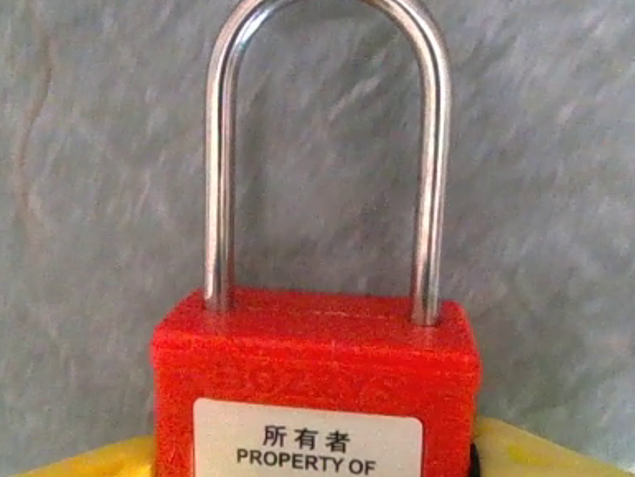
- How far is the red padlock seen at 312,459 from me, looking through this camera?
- Approximately 7.8 centimeters.
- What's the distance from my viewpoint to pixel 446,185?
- Approximately 8.3 centimeters.
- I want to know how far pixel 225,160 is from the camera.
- Approximately 8.4 centimeters.
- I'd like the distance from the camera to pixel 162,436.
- Approximately 8.0 centimeters.
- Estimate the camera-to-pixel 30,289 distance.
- Approximately 9.9 centimeters.
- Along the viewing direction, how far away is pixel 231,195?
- Approximately 8.6 centimeters.
